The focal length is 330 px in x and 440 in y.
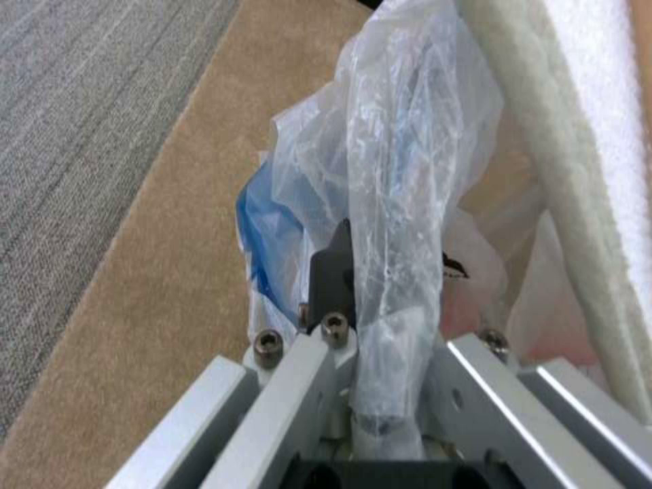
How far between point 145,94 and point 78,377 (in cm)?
37.3

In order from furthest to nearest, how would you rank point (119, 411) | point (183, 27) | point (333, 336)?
point (183, 27) > point (119, 411) > point (333, 336)

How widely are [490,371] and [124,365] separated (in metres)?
0.43

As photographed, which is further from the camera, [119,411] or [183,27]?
[183,27]

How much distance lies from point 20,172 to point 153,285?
0.741ft

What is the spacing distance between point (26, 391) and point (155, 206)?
0.740 ft

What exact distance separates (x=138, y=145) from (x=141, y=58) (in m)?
0.17

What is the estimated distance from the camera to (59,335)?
1.288ft

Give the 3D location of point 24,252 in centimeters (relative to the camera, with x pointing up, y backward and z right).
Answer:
(-0.4, -41.7, -38.3)

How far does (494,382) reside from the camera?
3.08 inches

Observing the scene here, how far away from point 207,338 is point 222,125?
0.30 m

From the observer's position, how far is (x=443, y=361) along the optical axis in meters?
0.09

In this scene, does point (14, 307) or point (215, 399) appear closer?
point (215, 399)

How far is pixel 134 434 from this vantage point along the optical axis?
37.3cm

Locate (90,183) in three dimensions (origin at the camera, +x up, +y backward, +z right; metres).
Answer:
(0.071, -0.481, -0.345)

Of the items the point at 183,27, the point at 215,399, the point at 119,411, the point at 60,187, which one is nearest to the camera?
the point at 215,399

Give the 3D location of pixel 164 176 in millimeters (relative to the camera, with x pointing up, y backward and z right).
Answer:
(85, -520, -254)

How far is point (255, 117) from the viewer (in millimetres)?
631

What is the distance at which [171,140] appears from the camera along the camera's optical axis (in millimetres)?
552

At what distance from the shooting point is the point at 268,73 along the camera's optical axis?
69.5 cm

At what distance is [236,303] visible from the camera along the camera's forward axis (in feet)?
1.54

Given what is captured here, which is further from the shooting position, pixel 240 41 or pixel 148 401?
pixel 240 41

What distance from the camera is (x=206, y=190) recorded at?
0.53 meters
